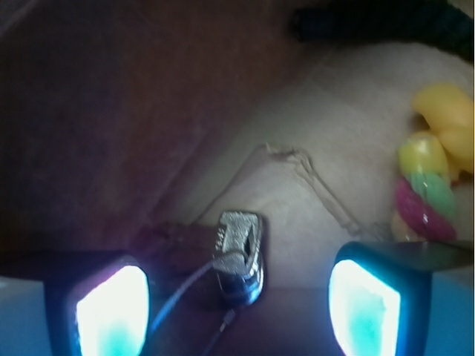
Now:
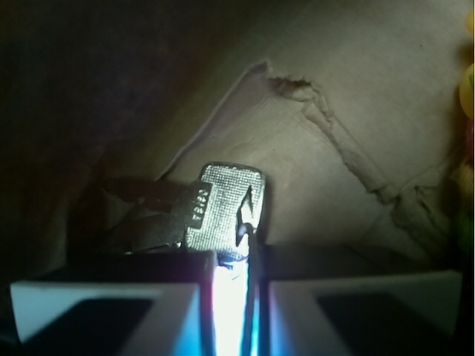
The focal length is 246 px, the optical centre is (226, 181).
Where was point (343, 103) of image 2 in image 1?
[323, 163]
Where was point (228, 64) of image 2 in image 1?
[242, 138]
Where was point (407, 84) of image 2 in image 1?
[370, 148]
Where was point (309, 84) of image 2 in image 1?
[299, 150]
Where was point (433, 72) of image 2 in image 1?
[390, 137]
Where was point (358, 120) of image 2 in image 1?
[334, 175]
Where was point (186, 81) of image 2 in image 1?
[214, 150]
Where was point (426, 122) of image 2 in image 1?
[384, 175]
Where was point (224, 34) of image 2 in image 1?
[239, 117]
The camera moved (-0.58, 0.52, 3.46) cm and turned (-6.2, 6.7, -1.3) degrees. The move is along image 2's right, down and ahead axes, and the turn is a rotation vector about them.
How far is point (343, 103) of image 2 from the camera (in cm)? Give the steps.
Same point in image 1: (323, 163)
Lens distortion: small
Corrected for the turn = (323, 163) rotated by (6.2, -6.7, 1.3) degrees = (293, 139)
Shift in x = 293 - 343 = -50 px
Pixels from centre = 293 - 226 = 67 px
Depth = (focal length * move right - pixels from centre * move ahead) / shift = (246 * (-0.58) - 67 * 3.46) / (-50) = (-142.68 - 231.82) / (-50) = -374.5 / (-50) = 7.5 cm
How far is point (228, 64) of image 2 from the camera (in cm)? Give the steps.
Same point in image 1: (242, 138)
Lens distortion: small
Corrected for the turn = (242, 138) rotated by (6.2, -6.7, 1.3) degrees = (215, 110)
Shift in y = 110 - 64 = 46 px
Pixels from centre = 110 - 181 = -71 px
Depth = (focal length * move down - pixels from centre * move ahead) / shift = (246 * 0.52 - (-71) * 3.46) / 46 = (127.92 - (-245.66)) / 46 = 373.58 / 46 = 8.1 cm
